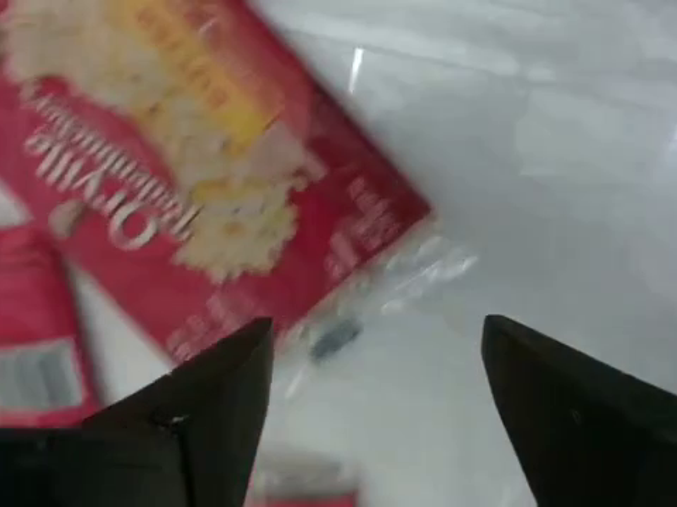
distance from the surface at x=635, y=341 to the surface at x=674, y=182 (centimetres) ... 4.6
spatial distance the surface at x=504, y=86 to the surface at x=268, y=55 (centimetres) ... 6.7
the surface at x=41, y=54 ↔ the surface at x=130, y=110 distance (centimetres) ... 3.7
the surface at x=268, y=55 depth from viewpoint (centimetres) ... 13.1
